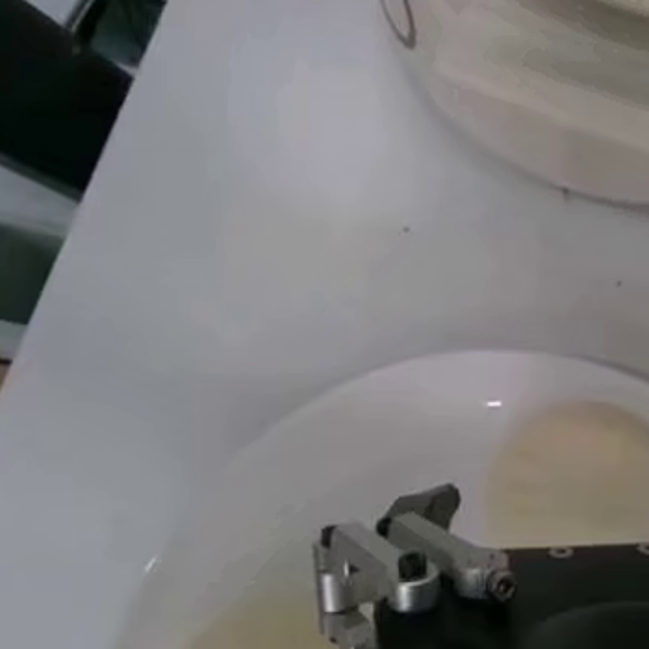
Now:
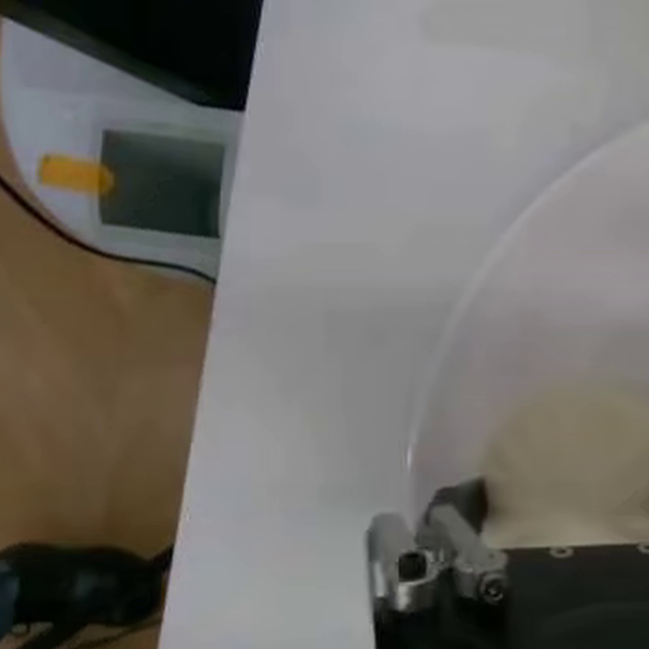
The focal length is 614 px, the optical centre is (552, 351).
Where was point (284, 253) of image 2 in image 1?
[46, 436]
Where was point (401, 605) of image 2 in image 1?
on the gripper
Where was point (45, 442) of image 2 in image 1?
out of view
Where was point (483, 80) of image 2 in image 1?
[261, 303]
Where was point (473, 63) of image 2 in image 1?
[255, 288]
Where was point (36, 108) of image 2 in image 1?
out of view
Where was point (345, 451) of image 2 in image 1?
[62, 634]
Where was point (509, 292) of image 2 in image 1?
[238, 499]
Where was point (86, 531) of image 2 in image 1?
out of view
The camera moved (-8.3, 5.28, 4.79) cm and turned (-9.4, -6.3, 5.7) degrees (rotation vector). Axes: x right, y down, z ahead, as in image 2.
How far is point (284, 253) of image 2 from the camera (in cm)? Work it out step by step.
In image 1: (46, 436)
Lens distortion: too large to triangulate
Depth ≈ 25.1 cm
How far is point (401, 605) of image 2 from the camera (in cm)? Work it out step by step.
In image 1: it moves with the camera, so can't triangulate
Depth ≈ 13.9 cm
